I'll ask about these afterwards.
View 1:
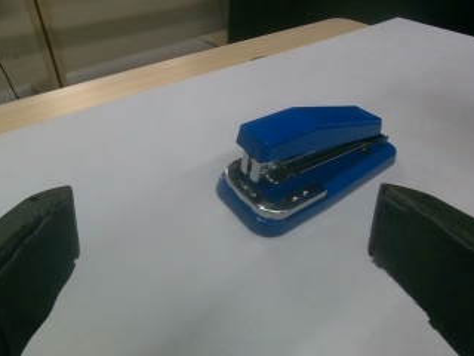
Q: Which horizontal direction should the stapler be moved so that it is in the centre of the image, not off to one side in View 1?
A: left
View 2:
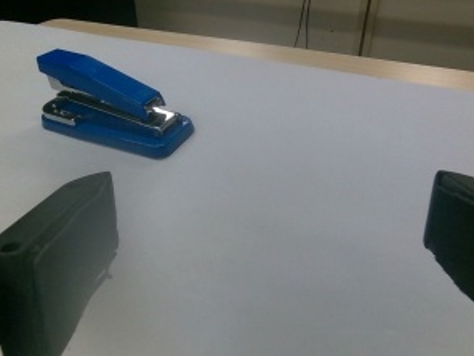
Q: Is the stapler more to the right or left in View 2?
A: left
